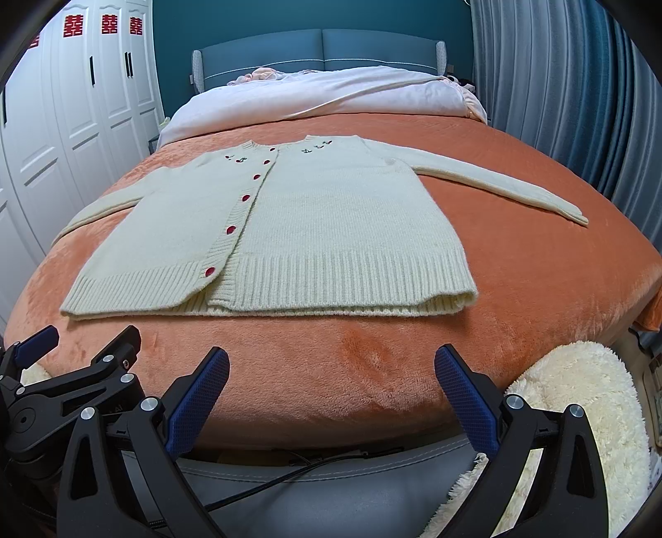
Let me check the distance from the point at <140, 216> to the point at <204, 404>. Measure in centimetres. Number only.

39.2

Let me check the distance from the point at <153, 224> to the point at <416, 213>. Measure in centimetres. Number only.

35.8

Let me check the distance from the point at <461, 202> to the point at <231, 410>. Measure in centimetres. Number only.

37.6

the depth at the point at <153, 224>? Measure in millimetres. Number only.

301

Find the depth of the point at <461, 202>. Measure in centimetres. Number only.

33.1

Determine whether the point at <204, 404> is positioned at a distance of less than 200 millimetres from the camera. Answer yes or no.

Yes.

